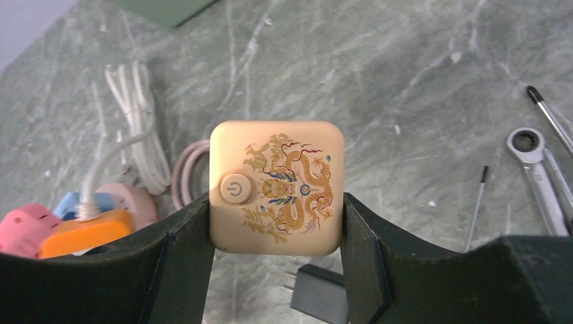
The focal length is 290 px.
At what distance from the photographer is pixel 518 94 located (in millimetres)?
219

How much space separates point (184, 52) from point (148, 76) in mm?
67

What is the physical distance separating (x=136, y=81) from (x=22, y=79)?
33.5 centimetres

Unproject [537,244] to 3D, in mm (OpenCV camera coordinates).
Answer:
(28, 10, 34)

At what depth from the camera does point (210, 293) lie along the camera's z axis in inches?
12.34

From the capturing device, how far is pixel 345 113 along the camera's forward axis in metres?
0.275

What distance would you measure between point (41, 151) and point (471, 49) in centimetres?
62.7

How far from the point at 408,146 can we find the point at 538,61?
0.110 metres

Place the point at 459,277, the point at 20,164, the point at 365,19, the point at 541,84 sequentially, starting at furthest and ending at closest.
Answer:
1. the point at 20,164
2. the point at 365,19
3. the point at 541,84
4. the point at 459,277

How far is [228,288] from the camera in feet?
1.000

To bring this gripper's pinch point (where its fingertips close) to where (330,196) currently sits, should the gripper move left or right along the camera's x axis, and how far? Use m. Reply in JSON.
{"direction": "right", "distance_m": 0.021}

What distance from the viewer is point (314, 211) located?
0.117 m

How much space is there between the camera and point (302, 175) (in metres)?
0.118

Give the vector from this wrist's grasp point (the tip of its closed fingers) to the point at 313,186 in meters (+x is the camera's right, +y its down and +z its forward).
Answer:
(0.014, -0.008, -0.032)

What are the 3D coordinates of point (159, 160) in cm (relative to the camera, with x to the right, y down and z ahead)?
(-16.8, 0.0, 36.9)

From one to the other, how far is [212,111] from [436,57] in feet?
0.782

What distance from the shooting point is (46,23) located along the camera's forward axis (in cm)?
52.5

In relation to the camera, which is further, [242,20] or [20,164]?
[20,164]

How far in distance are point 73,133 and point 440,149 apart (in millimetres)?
516

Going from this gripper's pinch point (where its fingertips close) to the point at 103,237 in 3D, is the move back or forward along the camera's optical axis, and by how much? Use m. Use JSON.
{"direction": "forward", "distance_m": 0.049}

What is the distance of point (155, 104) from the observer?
0.385m

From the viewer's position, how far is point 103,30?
0.456 m

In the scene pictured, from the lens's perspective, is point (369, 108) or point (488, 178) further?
point (369, 108)

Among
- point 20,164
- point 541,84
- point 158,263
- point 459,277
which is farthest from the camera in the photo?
point 20,164

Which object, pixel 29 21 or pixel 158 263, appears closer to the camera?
pixel 158 263

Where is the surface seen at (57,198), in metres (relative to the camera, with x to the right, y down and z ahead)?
(-0.367, 0.059, 0.454)

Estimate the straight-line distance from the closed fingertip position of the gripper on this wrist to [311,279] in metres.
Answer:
0.126
